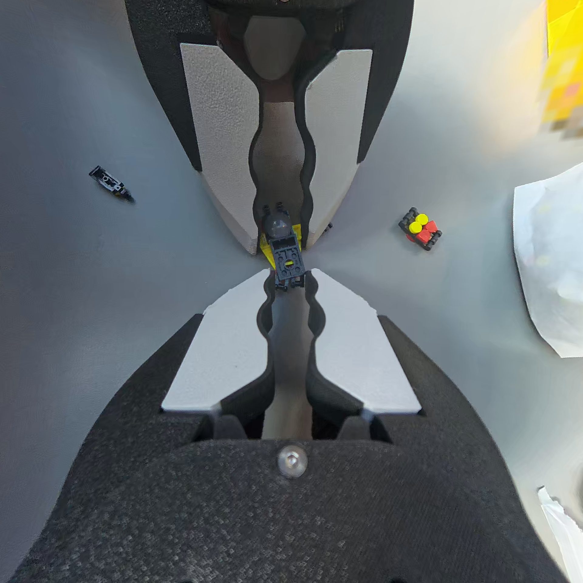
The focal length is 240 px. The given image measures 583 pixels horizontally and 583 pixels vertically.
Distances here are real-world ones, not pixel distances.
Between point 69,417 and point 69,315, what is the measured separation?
0.178 feet

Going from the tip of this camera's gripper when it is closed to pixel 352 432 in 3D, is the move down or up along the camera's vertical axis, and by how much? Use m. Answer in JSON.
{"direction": "down", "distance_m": 0.043}

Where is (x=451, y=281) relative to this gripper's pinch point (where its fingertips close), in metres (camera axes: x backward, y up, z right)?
(-0.035, -0.002, 0.117)

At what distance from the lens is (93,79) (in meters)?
0.153

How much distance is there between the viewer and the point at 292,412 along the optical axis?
0.148 m

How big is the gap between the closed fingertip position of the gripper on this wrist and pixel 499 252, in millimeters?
167

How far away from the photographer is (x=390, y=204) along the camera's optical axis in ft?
0.583

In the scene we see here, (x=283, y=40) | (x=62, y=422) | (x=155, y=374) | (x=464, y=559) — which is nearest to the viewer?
(x=464, y=559)

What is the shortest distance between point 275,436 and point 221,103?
166 mm

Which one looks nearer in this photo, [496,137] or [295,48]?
[295,48]

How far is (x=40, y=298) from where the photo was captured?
13.3 centimetres

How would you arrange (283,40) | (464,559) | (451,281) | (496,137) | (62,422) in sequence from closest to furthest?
(464,559)
(283,40)
(62,422)
(451,281)
(496,137)

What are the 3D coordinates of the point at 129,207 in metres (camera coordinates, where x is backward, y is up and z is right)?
(-0.147, 0.051, -0.098)

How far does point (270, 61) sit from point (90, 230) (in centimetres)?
13.1

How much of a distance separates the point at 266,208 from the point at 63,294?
0.405 ft

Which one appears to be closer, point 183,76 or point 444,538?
point 444,538

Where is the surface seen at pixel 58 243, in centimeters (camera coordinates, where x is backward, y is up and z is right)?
(-13.8, 2.7, -13.2)

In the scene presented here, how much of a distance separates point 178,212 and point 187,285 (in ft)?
0.153

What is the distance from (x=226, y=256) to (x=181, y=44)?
0.094 meters

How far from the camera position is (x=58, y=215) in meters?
0.140

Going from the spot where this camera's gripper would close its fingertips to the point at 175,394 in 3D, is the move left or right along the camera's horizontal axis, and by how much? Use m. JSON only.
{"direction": "left", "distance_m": 0.030}

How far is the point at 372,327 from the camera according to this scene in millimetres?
89

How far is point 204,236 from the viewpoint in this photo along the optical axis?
15.3 cm

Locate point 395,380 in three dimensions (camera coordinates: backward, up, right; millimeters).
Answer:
(-70, -26, 30)

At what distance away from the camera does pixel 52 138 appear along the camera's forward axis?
0.474 feet

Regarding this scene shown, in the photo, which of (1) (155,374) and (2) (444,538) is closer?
(2) (444,538)

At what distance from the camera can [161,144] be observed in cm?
15.5
